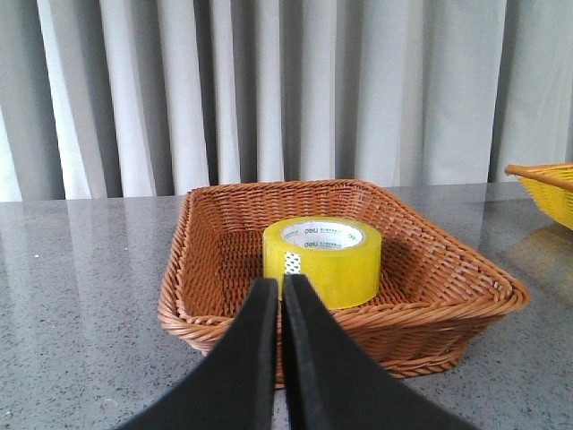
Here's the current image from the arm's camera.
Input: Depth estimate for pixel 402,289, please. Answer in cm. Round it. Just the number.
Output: 41
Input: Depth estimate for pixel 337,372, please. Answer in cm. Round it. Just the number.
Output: 7
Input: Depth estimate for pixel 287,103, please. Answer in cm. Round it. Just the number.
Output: 76
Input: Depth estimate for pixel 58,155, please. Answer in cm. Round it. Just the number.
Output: 75
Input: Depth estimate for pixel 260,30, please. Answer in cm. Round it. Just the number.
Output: 70
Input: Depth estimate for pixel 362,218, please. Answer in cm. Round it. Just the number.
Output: 54
